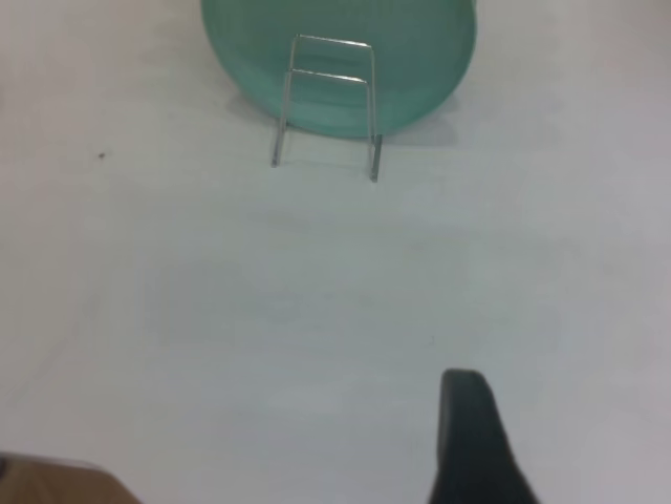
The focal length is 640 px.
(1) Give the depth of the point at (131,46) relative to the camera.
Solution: 59.5 cm
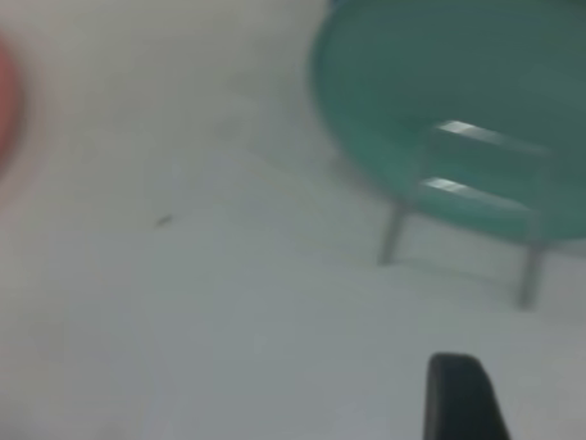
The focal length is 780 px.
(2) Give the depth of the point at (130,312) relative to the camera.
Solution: 47.2 cm
